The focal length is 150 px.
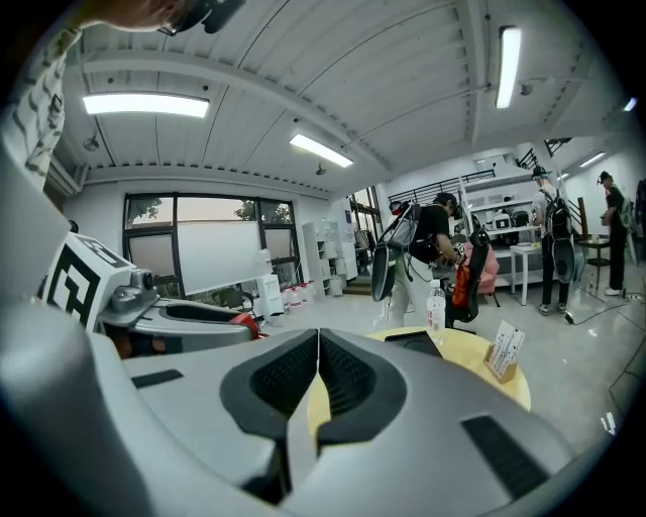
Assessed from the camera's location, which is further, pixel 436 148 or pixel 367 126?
pixel 436 148

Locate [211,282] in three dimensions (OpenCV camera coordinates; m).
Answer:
(-2.050, 0.479, 2.421)

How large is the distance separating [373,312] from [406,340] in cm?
212.5

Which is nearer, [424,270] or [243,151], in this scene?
[424,270]

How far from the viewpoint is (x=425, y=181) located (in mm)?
5814

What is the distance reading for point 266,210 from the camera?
10.931 ft

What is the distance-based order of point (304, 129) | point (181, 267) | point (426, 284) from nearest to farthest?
point (426, 284)
point (304, 129)
point (181, 267)

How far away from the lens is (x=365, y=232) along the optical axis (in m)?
5.231

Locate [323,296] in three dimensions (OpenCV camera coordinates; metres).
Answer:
(0.011, 0.899, 3.342)

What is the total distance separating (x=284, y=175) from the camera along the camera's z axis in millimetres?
2999

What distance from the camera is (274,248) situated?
3.395 metres

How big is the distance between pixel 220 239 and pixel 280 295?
5.180 feet

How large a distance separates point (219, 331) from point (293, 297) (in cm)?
281.0

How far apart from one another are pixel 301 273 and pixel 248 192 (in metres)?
2.214

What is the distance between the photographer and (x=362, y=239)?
5.032m

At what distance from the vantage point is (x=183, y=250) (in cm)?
209.4

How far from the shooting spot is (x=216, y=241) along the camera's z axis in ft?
8.374

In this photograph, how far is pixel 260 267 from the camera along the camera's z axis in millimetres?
2574

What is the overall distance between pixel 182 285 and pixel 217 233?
113.8 centimetres

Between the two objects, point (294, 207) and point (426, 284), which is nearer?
point (426, 284)

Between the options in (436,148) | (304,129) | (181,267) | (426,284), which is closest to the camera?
(426,284)

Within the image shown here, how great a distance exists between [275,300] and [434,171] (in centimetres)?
801.2

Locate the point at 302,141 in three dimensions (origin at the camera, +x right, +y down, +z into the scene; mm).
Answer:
(-257, -1420, 1626)
